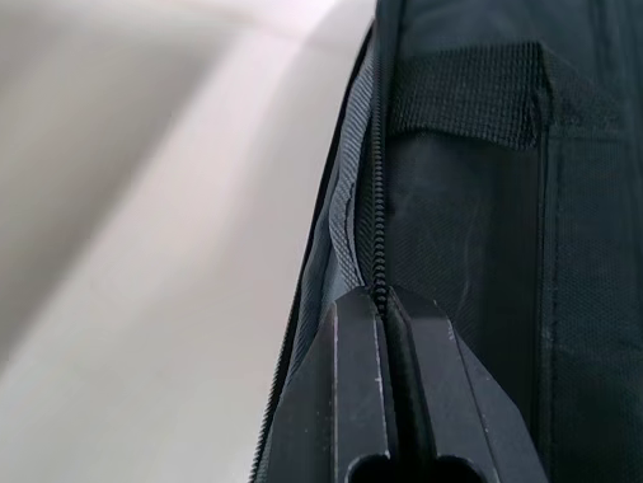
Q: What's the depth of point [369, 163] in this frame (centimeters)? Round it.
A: ~12 centimeters
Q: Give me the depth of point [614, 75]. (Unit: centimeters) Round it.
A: ~18 centimeters
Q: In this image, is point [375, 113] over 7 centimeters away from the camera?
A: yes
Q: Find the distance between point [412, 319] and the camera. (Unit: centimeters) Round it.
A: ~8 centimeters
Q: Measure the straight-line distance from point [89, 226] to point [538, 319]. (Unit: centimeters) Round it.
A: ~15 centimeters
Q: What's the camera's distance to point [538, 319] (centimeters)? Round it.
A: ~12 centimeters
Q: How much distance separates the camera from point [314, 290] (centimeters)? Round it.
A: ~13 centimeters
